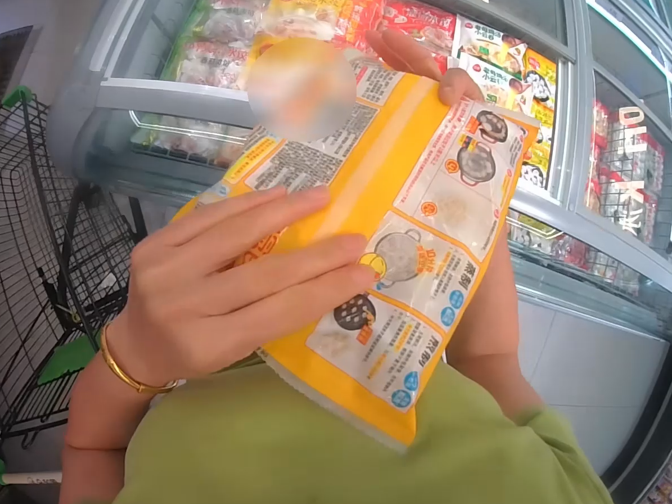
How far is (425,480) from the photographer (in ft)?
0.437

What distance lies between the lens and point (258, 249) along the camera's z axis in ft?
0.536

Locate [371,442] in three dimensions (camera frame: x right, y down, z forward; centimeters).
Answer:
(1.8, 8.9, 14.4)

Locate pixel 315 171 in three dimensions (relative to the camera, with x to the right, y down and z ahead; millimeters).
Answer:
(-11, -44, 185)

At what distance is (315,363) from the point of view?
0.518 ft

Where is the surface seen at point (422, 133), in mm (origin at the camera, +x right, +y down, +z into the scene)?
(52, -71, 195)

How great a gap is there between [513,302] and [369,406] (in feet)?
0.757

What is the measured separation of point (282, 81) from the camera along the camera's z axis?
0.551 m

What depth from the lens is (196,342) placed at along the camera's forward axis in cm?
12.4

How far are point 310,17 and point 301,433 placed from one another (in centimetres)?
81.7

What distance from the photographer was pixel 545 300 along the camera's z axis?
67.2 centimetres

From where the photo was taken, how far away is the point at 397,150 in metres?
0.189

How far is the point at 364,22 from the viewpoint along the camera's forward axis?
2.251 ft

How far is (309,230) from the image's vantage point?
16.7 centimetres

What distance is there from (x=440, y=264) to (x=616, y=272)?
3.847 feet
